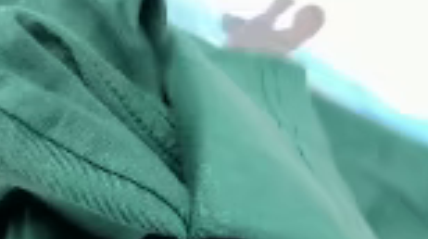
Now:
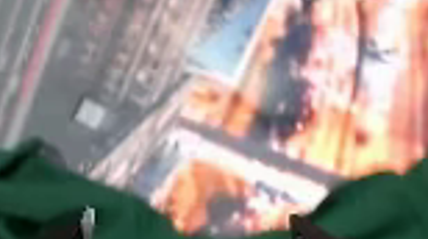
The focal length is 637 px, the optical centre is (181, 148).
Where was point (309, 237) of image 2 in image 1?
on the gripper
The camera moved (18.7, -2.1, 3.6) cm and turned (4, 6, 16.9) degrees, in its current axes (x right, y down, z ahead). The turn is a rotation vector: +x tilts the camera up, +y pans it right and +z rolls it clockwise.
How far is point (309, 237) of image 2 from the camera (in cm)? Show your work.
Same point in image 1: it moves with the camera, so can't triangulate
Depth by eye ≈ 17.8 cm
